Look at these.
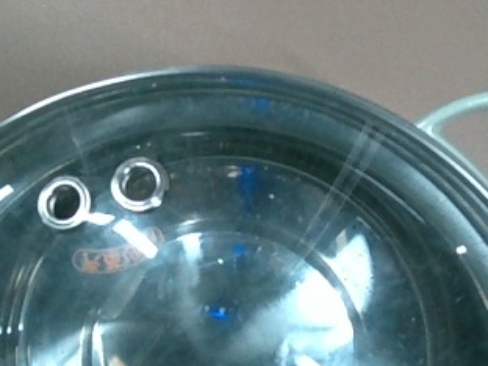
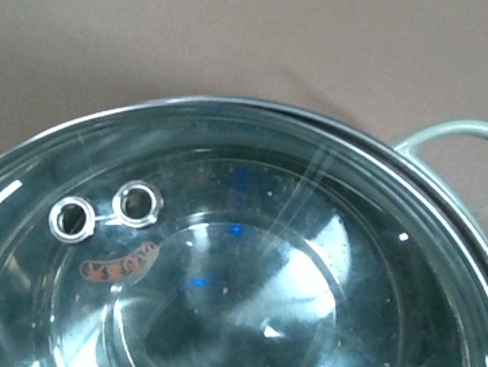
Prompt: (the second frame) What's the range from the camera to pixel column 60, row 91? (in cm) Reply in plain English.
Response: Somewhere near 31.5 centimeters.

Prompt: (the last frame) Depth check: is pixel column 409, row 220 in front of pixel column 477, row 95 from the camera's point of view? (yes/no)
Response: Yes

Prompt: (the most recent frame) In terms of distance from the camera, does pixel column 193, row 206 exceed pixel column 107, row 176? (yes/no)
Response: Yes

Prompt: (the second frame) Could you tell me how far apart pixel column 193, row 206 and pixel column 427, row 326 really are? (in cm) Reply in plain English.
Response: Straight line: 11.2 centimeters.

